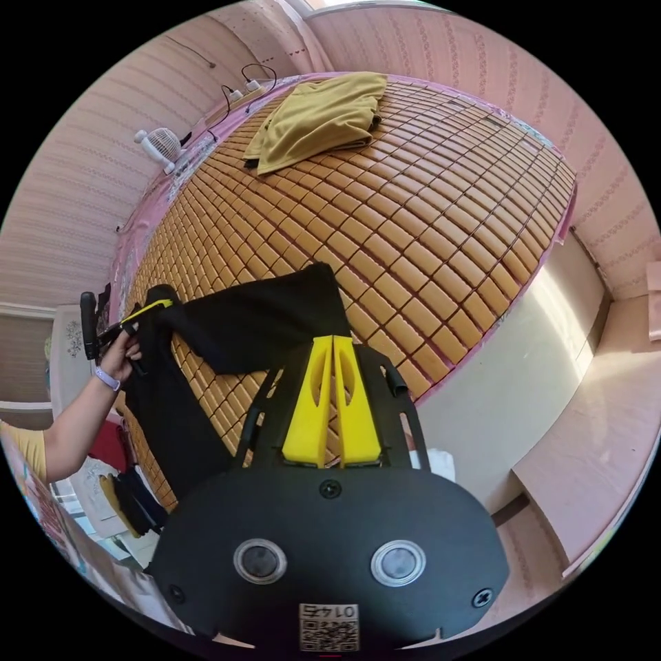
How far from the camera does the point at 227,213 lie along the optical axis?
29.0cm

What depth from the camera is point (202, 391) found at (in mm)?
284

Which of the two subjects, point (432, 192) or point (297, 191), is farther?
point (297, 191)

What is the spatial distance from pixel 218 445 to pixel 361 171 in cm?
47.0

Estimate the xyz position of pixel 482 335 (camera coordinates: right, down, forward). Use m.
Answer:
(0.147, 0.000, 0.154)

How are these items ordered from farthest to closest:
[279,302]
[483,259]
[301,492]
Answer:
[279,302] > [483,259] > [301,492]

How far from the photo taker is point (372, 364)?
0.092 metres

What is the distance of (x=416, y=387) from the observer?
0.175 m

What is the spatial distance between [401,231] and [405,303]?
0.266ft

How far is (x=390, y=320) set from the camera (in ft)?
0.614

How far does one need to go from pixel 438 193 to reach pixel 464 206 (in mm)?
34

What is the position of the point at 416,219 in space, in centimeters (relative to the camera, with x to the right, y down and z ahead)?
(9.4, -12.8, 17.7)

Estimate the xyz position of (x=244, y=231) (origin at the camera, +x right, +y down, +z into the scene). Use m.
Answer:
(-0.139, -0.167, 0.266)

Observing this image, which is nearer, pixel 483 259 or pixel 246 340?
pixel 483 259

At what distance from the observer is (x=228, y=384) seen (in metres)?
0.261

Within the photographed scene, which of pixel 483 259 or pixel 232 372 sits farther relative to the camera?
pixel 232 372

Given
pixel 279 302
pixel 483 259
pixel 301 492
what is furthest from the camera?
pixel 279 302

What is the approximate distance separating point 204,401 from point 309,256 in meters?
0.293

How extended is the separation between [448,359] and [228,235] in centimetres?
37.1

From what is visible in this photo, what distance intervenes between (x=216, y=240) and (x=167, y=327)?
0.196 meters

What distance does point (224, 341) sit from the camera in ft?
0.862

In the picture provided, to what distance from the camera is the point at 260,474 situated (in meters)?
0.046

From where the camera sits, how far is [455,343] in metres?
0.163
